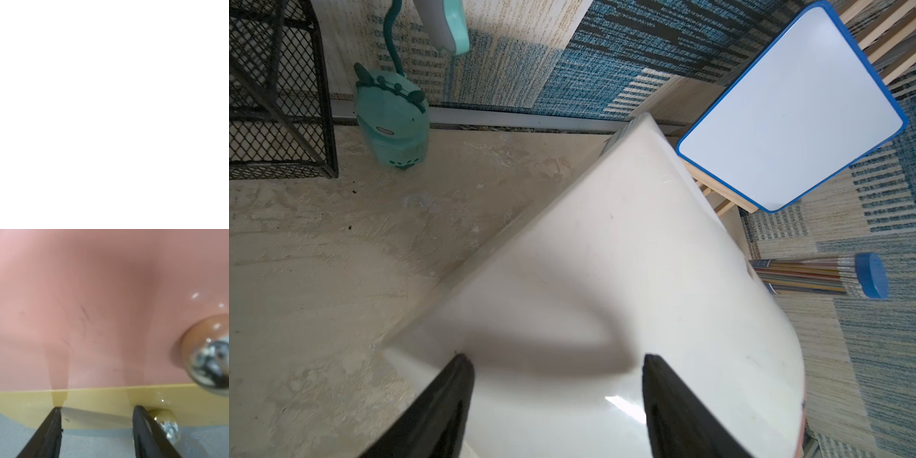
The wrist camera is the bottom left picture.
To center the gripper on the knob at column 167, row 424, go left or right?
Right!
